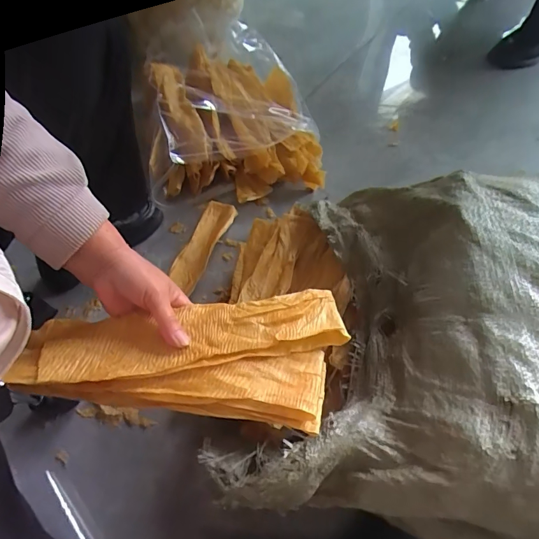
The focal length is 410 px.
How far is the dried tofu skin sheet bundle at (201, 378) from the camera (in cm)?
40.5
